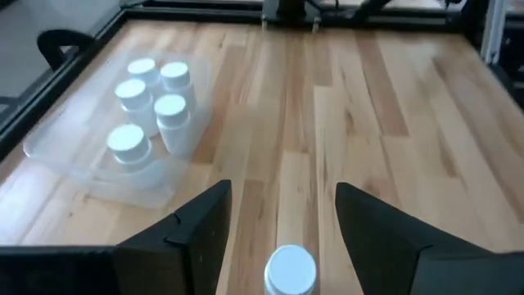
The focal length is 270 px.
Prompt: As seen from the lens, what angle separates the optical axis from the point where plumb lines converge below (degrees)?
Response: 39°

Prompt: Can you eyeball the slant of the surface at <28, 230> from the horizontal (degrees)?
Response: 0°

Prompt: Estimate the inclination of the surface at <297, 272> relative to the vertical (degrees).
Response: 86°

